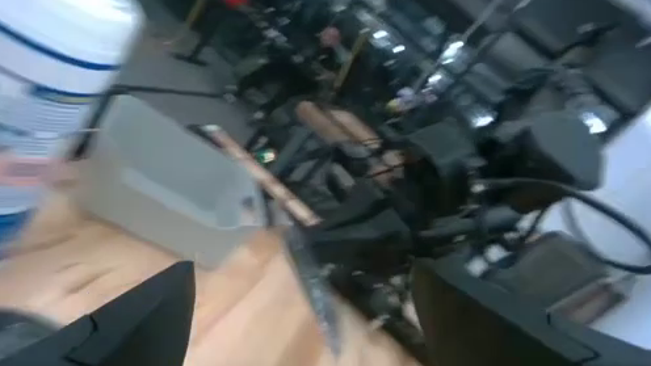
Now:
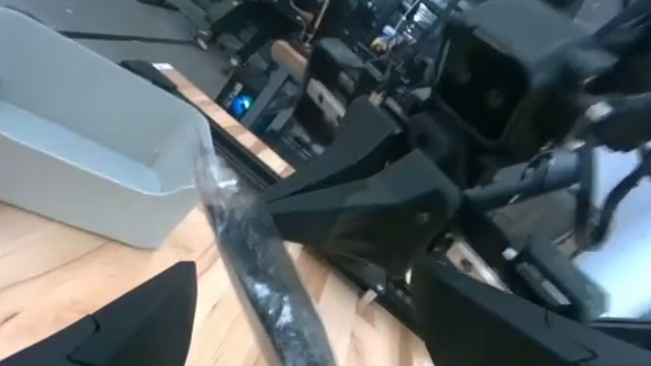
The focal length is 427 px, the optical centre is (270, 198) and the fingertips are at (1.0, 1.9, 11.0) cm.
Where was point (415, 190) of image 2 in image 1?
[386, 231]
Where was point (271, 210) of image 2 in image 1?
[312, 239]
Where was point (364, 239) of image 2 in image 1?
[364, 258]
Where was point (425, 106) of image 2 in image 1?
[397, 184]
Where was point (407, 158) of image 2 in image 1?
[384, 212]
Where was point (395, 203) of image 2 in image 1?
[376, 238]
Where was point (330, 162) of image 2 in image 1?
[345, 212]
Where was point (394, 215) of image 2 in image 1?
[376, 245]
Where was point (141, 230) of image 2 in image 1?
[208, 254]
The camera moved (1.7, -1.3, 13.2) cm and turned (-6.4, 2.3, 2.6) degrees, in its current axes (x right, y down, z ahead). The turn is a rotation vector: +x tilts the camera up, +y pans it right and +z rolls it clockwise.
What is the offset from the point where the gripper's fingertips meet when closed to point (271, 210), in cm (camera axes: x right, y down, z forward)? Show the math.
Match in image 1: (312, 239)
Lens distortion: small
Without the rotation = (312, 239) rotated by (6.4, -2.3, -2.6) degrees = (295, 190)
Disparity in x = 295 - 271 = 24 px
Pixels from centre = 295 - 270 = 25 px
Depth = (focal length * move right - pixels from centre * move ahead) / disparity = (427 * 1.7 - 25 * 13.2) / 24 = (725.9 - 330) / 24 = 395.9 / 24 = 16.5 cm
Right of the camera = (x - centre x) * depth / focal length = (271 - 270) * 16.5 / 427 = 0.0 cm
Down from the camera = (y - centre y) * depth / focal length = (210 - 198) * 16.5 / 427 = 0.5 cm
From the fingertips = (right, down, depth) - fingertips = (0.0, 0.5, 16.5) - (1.0, 1.9, 11.0) = (-1.0, -1.4, 5.5) cm
Would closing now pinch that exact spot? no
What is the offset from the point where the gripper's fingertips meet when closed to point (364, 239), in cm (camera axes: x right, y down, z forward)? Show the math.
Match in image 1: (364, 258)
Lens distortion: small
Without the rotation = (364, 258) rotated by (6.4, -2.3, -2.6) degrees = (347, 206)
Disparity in y = 206 - 239 = -33 px
Pixels from centre = 206 - 198 = 8 px
Depth = (focal length * move down - pixels from centre * move ahead) / disparity = (427 * (-1.3) - 8 * 13.2) / (-33) = (-555.1 - 105.6) / (-33) = -660.7 / (-33) = 20.0 cm
Right of the camera = (x - centre x) * depth / focal length = (364 - 270) * 20.0 / 427 = 4.4 cm
Down from the camera = (y - centre y) * depth / focal length = (239 - 198) * 20.0 / 427 = 1.9 cm
From the fingertips = (right, down, depth) - fingertips = (4.4, 1.9, 20.0) - (1.0, 1.9, 11.0) = (3.4, 0.0, 9.0) cm
Would closing now pinch that exact spot? no
